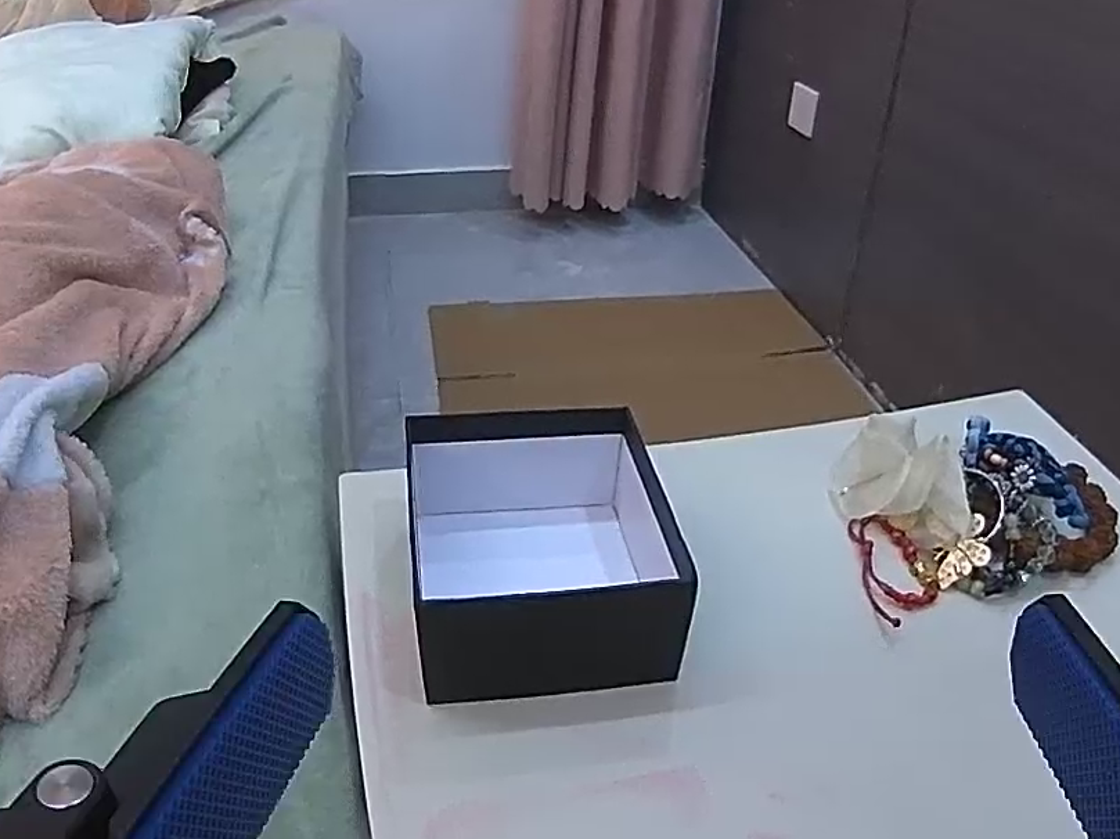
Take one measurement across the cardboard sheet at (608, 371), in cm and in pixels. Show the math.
Real span ≈ 70.0 cm
Edges: (438, 380), (839, 360)
Apparent span = √((839 − 438)² + (380 − 360)²) = 401 px
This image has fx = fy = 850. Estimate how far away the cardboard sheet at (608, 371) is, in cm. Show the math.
Depth = focal length × real span / apparent span = 850 × 70.0 / 401 = 148.4 cm
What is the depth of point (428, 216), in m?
1.900
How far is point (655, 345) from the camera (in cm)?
150.0
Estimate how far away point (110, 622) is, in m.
0.316
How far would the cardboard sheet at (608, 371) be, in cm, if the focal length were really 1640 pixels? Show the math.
Depth = focal length × real span / apparent span = 1640 × 70.0 / 401 = 286.3 cm
